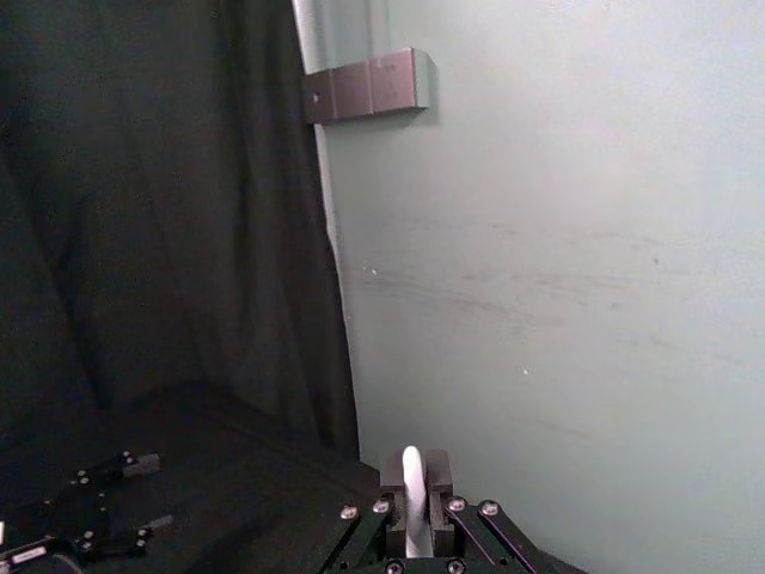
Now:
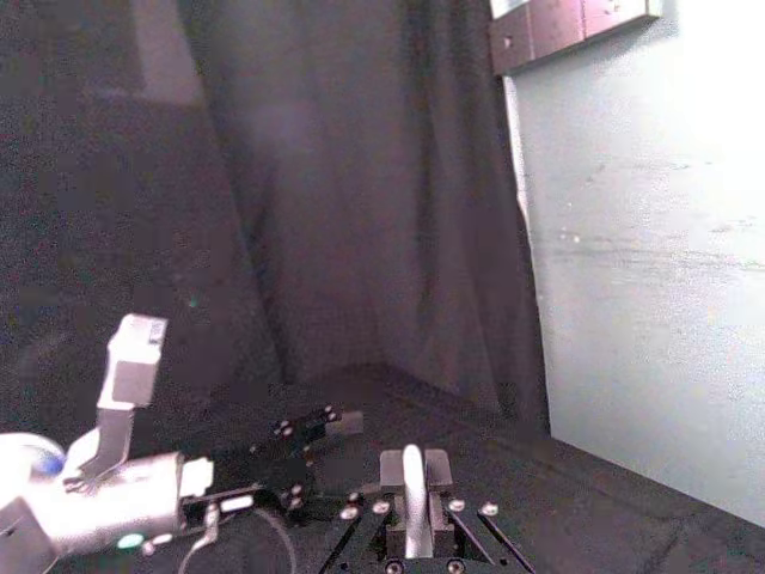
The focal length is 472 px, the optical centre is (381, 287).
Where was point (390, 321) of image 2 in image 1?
[210, 341]
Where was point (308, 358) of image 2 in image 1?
[125, 381]
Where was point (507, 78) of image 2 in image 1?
[317, 125]
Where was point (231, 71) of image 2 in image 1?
[28, 98]
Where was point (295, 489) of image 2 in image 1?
[87, 535]
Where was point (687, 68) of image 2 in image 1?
[447, 151]
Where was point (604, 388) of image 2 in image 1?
[396, 394]
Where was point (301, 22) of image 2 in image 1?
[111, 55]
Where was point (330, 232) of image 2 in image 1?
[146, 260]
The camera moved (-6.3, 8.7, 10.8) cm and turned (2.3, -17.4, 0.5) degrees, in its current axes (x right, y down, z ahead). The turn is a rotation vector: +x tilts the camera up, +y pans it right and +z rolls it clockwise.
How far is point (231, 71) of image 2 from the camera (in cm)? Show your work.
In image 1: (28, 98)
Lens distortion: small
Corrected for the turn = (28, 98) rotated by (-2.3, 17.4, -0.5) degrees = (217, 148)
Shift in y = 148 - 71 = 77 px
Pixels from centre = 148 - 287 = -139 px
Depth = (focal length * move down - pixels from centre * move ahead) / shift = (472 * 8.7 - (-139) * 10.8) / 77 = (4106.4 - (-1501.2)) / 77 = 5607.6 / 77 = 72.8 cm
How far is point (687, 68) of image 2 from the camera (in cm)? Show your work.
In image 1: (447, 151)
Lens distortion: small
Corrected for the turn = (447, 151) rotated by (-2.3, 17.4, -0.5) degrees = (602, 158)
Shift in y = 158 - 68 = 90 px
Pixels from centre = 158 - 287 = -129 px
Depth = (focal length * move down - pixels from centre * move ahead) / shift = (472 * 8.7 - (-129) * 10.8) / 90 = (4106.4 - (-1393.2)) / 90 = 5499.6 / 90 = 61.1 cm
